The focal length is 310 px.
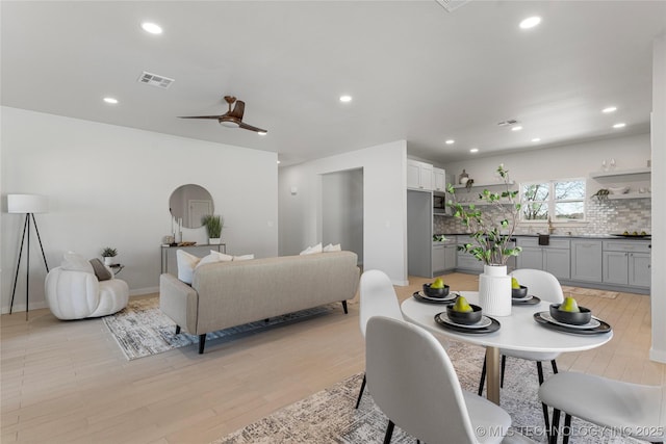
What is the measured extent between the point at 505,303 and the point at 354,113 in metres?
3.47

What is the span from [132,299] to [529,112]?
6.39 meters

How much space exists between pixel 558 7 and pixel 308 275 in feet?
10.2

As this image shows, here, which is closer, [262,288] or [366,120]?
[262,288]

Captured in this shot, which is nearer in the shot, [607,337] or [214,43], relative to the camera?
[607,337]

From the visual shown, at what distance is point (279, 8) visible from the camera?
7.29 feet

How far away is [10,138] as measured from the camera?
4.19 meters

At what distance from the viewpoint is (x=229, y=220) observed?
20.3ft

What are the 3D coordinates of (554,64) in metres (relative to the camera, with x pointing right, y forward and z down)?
(2.12, 3.02, -1.51)

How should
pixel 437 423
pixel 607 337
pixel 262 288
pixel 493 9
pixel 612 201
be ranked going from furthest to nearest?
pixel 612 201, pixel 262 288, pixel 493 9, pixel 607 337, pixel 437 423

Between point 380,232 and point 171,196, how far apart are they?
386cm

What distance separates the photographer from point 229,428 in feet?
5.89

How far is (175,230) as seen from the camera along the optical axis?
18.2 ft

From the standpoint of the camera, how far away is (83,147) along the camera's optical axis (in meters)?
4.68

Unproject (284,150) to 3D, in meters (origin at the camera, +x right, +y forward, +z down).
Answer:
(-1.02, 6.65, -1.52)

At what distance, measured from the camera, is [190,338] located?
3201 millimetres

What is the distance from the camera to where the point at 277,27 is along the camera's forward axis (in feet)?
8.01

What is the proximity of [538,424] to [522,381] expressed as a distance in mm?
554

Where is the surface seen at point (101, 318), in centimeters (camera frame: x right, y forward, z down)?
(-284, 386, 119)

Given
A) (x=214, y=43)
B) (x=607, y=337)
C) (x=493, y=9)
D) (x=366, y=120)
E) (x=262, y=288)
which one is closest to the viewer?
(x=607, y=337)

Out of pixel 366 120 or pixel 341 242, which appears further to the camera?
pixel 341 242

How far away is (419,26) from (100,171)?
4909 millimetres

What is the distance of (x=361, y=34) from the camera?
2535 mm
